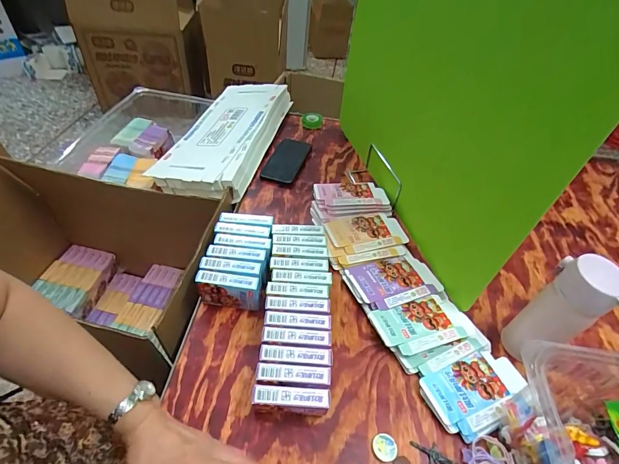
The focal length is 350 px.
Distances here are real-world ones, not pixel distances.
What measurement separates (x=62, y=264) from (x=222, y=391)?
77.6 centimetres

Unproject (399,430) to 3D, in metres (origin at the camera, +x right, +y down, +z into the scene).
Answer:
(0.120, 0.263, 0.470)

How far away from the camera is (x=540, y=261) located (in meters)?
0.712

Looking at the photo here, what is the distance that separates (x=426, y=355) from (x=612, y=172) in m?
0.807

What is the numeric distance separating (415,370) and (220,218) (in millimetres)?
395

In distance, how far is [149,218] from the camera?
80.5cm

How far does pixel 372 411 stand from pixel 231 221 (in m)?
0.366

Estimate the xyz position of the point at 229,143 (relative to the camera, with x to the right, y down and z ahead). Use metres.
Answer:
(-0.187, -0.208, 0.823)

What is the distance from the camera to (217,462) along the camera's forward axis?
1.156 ft

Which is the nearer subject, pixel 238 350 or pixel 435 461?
pixel 435 461

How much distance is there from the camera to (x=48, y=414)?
449 millimetres

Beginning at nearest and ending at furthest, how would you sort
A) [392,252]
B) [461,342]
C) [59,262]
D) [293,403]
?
1. [293,403]
2. [461,342]
3. [392,252]
4. [59,262]

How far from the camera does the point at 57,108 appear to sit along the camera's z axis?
2.184 metres

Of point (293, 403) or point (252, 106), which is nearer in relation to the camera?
point (293, 403)

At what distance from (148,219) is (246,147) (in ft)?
0.920

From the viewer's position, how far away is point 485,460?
444 millimetres

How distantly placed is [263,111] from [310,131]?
0.131m

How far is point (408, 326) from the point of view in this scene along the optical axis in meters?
0.548

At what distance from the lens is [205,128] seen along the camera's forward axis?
891 mm

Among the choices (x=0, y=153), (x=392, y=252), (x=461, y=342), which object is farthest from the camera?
(x=0, y=153)

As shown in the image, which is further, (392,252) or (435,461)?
(392,252)

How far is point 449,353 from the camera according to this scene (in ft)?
1.766

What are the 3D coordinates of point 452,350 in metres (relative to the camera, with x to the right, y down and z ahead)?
(0.217, 0.180, 0.541)
